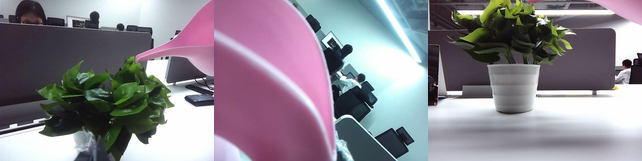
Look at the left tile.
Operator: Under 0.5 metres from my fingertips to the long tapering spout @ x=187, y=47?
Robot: yes
